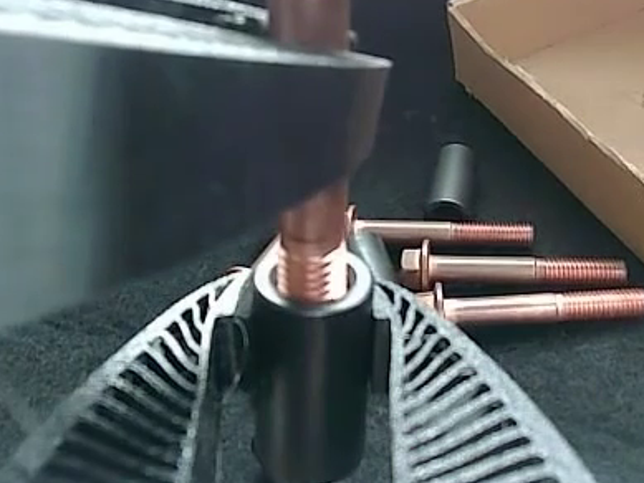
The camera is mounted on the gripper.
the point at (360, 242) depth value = 27.5 cm
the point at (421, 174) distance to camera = 32.5 cm
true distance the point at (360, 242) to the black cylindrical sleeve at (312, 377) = 15.5 cm
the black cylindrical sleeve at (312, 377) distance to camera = 12.3 cm
